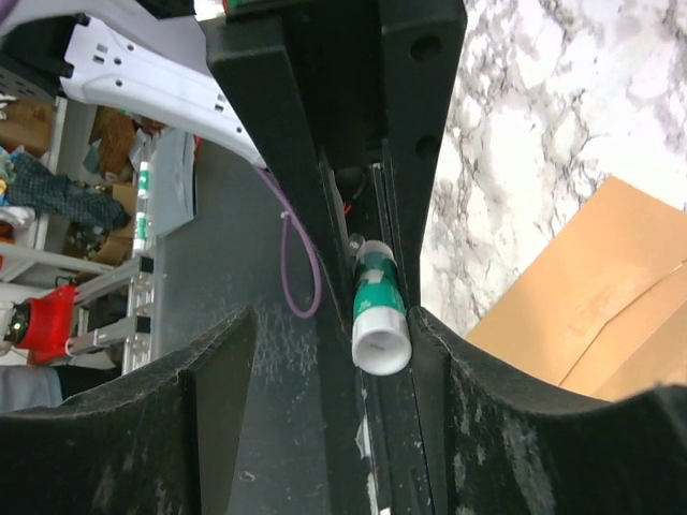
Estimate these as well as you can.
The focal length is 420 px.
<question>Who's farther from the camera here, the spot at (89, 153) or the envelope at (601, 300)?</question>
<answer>the spot at (89, 153)</answer>
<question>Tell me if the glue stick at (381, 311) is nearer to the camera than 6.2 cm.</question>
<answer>no</answer>
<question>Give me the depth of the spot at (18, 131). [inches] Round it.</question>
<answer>70 in</answer>
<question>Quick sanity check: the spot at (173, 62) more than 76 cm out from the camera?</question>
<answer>no</answer>
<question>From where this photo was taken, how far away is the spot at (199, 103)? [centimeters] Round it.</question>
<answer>39 cm</answer>
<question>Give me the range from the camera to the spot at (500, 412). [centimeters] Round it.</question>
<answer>6 cm</answer>
